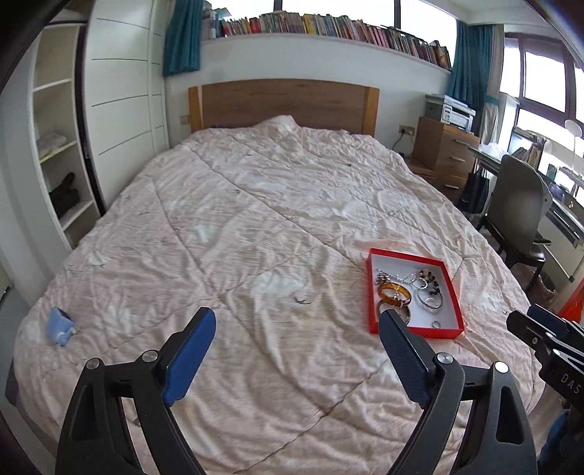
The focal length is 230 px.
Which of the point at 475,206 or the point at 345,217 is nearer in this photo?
the point at 345,217

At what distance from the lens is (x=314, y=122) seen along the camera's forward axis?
63.35 inches

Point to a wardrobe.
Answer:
[58,146]

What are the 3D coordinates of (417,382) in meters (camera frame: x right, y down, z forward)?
(0.046, 0.051, 0.065)

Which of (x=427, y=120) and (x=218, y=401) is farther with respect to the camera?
(x=427, y=120)

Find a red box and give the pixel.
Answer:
[426,332]

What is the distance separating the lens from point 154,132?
52.84 inches

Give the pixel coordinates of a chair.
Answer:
[518, 212]

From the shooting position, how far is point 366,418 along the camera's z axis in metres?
0.245

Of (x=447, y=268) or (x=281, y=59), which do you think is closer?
(x=447, y=268)

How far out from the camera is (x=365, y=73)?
1375 mm

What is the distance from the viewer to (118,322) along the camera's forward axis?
334 millimetres

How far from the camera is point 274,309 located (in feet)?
1.315

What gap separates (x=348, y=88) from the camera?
143.1 centimetres

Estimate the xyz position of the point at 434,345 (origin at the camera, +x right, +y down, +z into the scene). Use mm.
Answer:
(261, 184, 337)

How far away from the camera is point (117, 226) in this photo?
607mm

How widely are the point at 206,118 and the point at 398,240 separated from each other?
176.4cm

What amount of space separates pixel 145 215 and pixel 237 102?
1335mm

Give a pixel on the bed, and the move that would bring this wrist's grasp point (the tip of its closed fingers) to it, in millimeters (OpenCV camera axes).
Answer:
[256, 219], offset (-114, -115, 491)

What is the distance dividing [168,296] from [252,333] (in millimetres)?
190

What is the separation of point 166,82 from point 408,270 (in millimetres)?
2188
